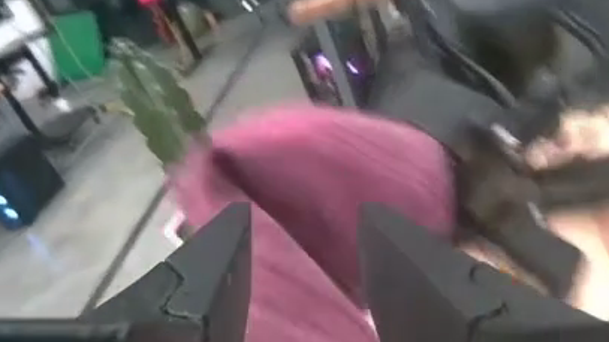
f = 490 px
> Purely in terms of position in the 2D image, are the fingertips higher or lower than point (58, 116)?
Lower.
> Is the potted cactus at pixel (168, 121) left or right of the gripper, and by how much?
Left 110 mm.
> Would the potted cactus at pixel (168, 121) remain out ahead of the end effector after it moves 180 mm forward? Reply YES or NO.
YES.
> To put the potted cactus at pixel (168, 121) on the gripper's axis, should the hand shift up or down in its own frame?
Down.
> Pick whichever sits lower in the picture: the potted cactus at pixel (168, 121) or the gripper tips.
The gripper tips.
